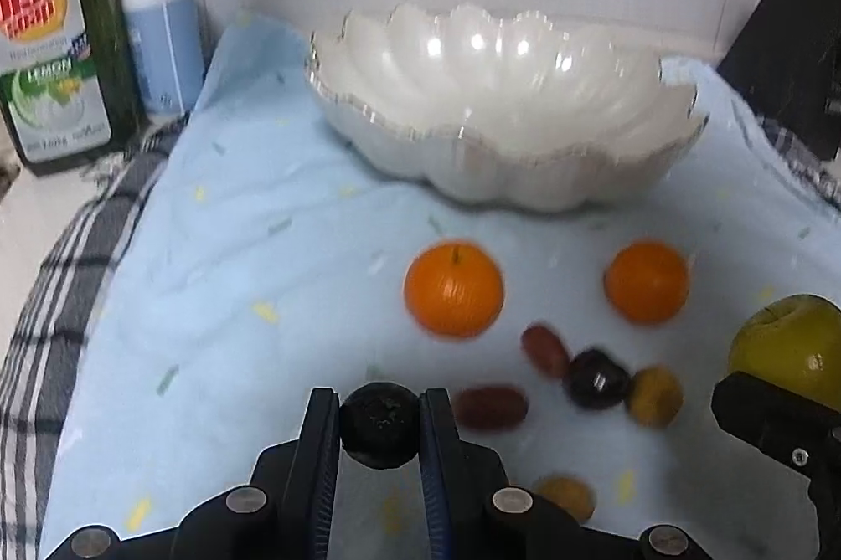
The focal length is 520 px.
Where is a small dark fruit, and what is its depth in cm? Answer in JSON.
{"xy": [380, 423], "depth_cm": 11.7}
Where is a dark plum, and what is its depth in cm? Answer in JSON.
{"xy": [594, 377], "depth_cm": 19.7}
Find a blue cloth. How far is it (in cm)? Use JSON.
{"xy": [248, 240], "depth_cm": 27.9}
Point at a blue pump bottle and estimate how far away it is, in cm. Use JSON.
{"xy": [162, 35], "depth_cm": 34.1}
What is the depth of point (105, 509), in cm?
16.4
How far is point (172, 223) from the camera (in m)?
0.288
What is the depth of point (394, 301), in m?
0.250
